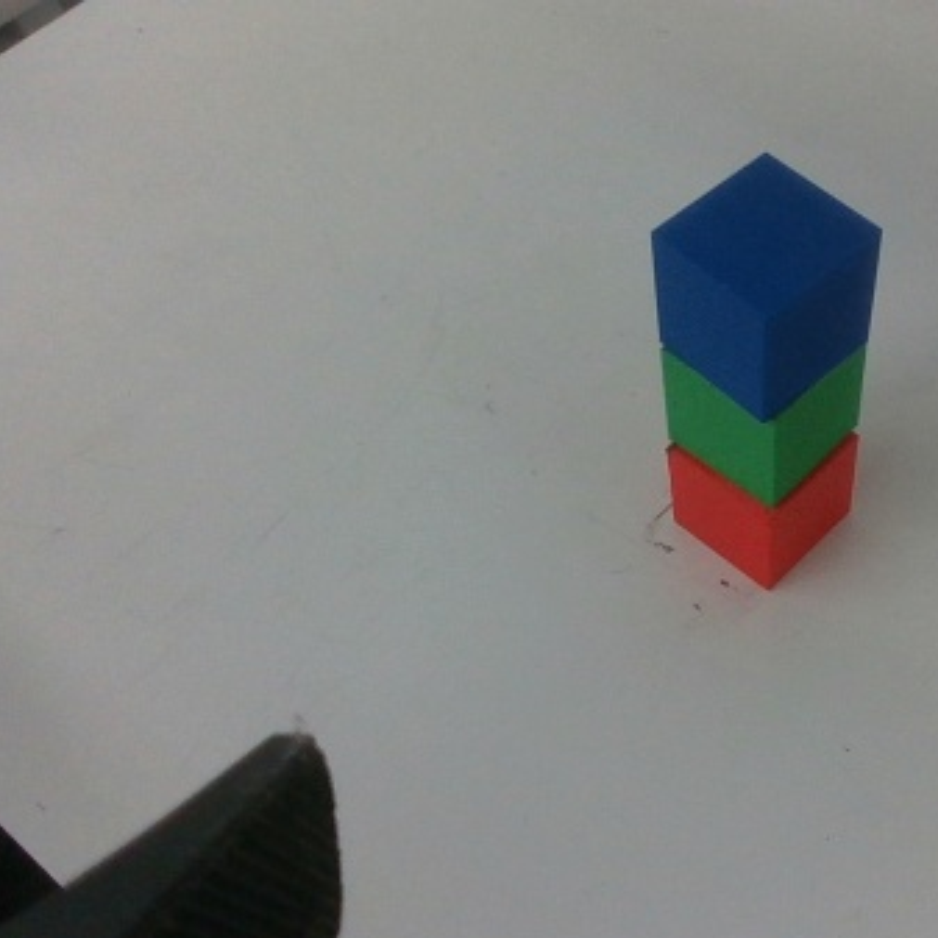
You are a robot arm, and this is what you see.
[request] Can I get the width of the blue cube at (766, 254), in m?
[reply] 0.071
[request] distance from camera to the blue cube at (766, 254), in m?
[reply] 0.362
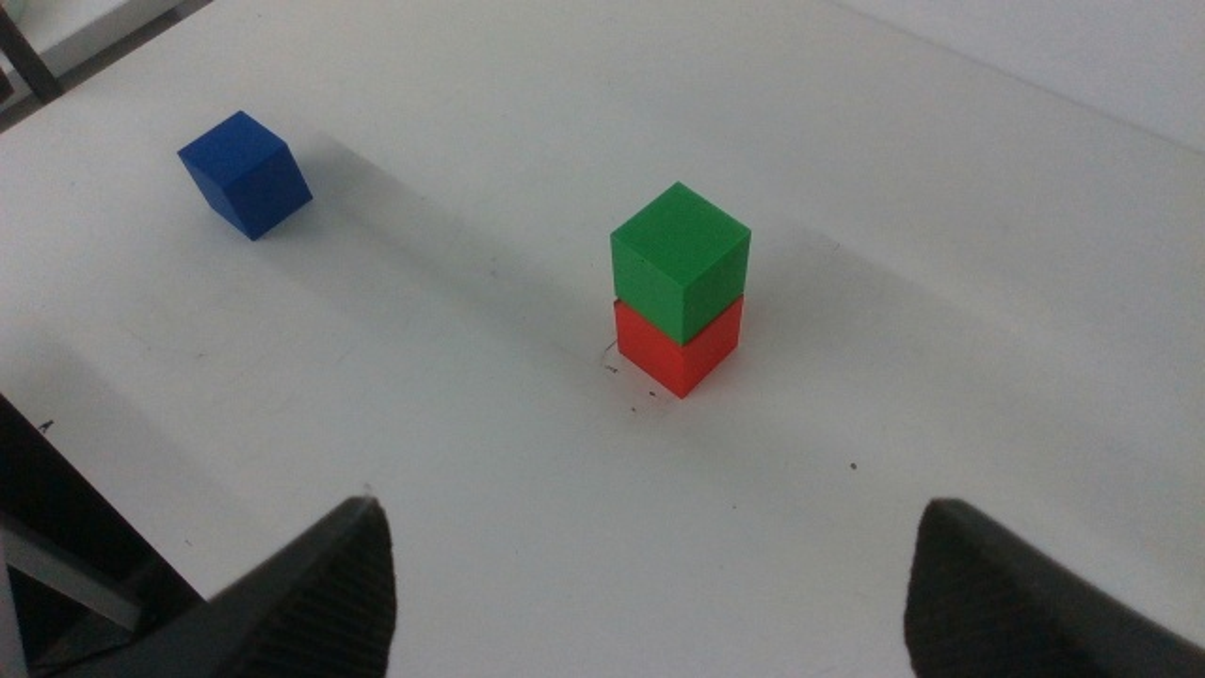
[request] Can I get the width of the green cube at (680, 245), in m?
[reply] 0.070
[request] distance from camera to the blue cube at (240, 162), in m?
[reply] 0.548
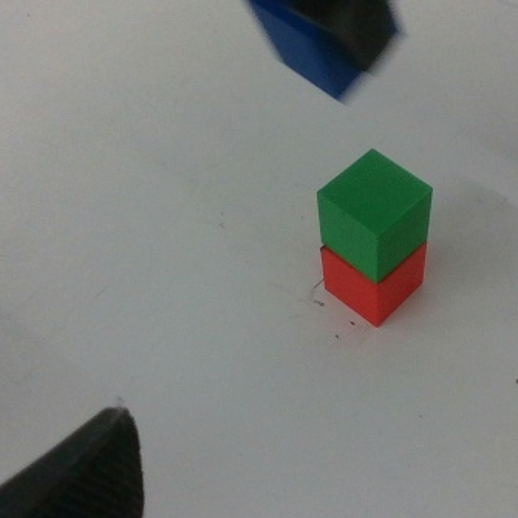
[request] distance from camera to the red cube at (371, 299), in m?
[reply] 0.461
